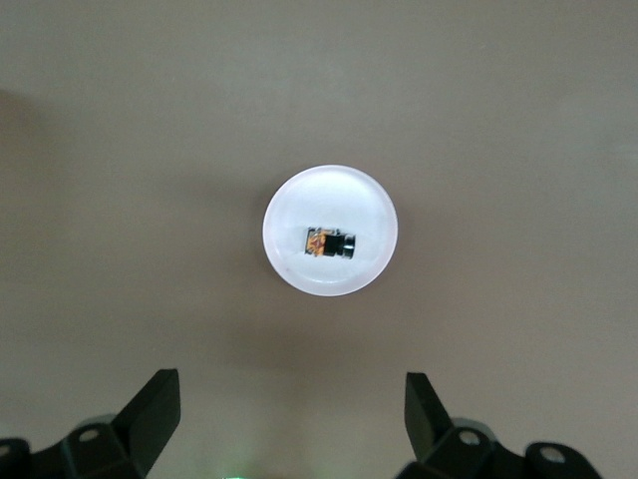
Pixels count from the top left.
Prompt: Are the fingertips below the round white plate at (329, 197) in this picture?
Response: yes

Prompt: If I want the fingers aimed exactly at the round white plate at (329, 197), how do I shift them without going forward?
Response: 0.025 metres to the right, 0.077 metres up

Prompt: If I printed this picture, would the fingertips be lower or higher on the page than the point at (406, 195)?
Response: lower

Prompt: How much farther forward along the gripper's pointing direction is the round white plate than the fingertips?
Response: 0.372 metres

